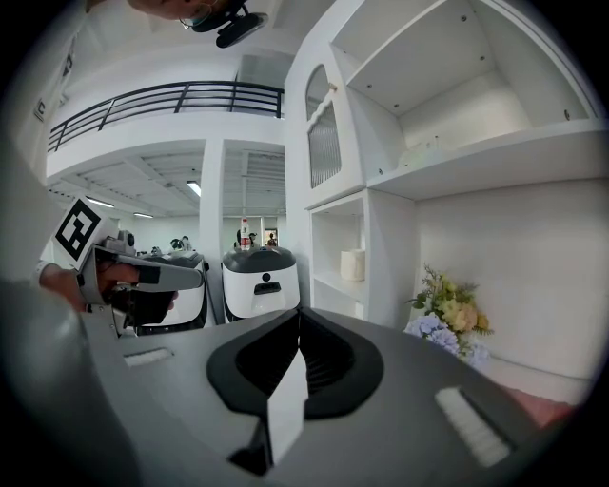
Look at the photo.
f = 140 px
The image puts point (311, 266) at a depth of 543 mm.
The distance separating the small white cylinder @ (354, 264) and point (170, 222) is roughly 6271 mm.
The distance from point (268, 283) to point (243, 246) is 344 mm.
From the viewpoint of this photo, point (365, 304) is 297 mm away.
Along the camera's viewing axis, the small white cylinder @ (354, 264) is 414 mm out.
